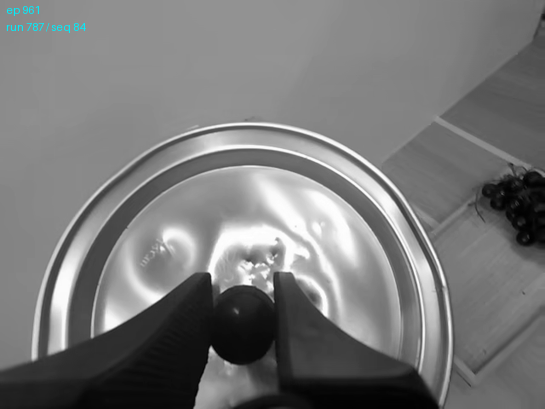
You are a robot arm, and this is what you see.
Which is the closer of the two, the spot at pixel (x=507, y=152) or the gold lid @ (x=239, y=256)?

Checking the spot at pixel (x=507, y=152) against the gold lid @ (x=239, y=256), the one with less depth is the gold lid @ (x=239, y=256).

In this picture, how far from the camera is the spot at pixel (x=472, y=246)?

From the viewpoint of this photo, the spot at pixel (x=472, y=246) is 470 mm away.

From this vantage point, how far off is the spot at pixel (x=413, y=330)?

From the viewpoint of this photo, the spot at pixel (x=413, y=330) is 132 mm away.

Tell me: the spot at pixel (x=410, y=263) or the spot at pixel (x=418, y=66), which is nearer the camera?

Between the spot at pixel (x=410, y=263) and the spot at pixel (x=418, y=66), the one that comes first in depth is the spot at pixel (x=410, y=263).

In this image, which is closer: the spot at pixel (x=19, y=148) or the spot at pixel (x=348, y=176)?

Comparing the spot at pixel (x=19, y=148) with the spot at pixel (x=348, y=176), the nearer to the camera is the spot at pixel (x=348, y=176).

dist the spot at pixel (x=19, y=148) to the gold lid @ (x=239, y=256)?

Taking depth into account, the spot at pixel (x=19, y=148) and the gold lid @ (x=239, y=256) are 210 mm apart.

